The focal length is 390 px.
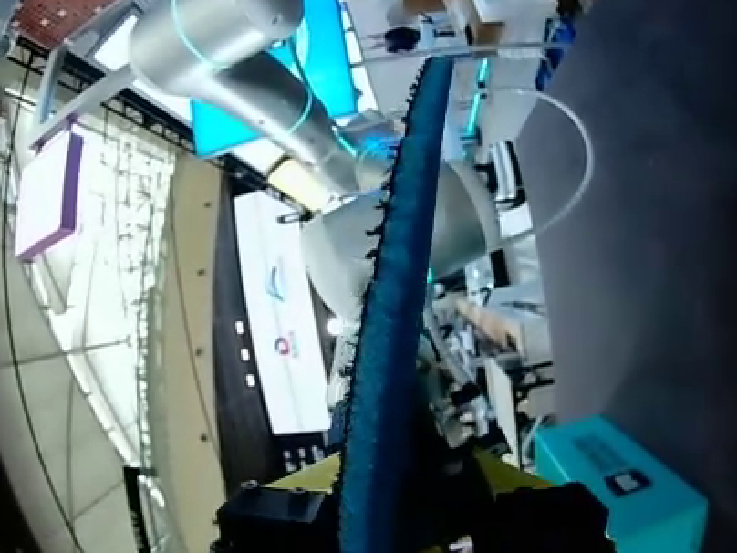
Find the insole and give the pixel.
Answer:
(387, 316)

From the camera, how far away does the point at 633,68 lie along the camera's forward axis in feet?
1.088

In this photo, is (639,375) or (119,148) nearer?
(639,375)

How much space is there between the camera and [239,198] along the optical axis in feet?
21.872

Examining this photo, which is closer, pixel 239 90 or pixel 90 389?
pixel 239 90

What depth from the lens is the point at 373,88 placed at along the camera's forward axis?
400.2 centimetres

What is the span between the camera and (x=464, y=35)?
70.98 inches

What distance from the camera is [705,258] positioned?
11.11 inches

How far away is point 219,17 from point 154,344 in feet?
19.029

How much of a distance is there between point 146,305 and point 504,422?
507.0 cm

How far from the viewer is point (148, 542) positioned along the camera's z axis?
4.042 metres

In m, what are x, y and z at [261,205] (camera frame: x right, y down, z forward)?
(-1.903, -1.269, 6.606)

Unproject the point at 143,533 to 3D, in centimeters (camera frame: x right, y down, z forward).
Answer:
(-348.2, 362.2, 402.2)

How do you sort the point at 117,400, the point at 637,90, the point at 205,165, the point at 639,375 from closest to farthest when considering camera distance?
the point at 637,90
the point at 639,375
the point at 117,400
the point at 205,165

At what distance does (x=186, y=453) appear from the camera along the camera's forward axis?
5.050 meters

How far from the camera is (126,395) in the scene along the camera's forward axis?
4.601m

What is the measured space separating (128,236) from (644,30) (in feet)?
19.345

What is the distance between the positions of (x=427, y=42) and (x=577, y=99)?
227.5cm
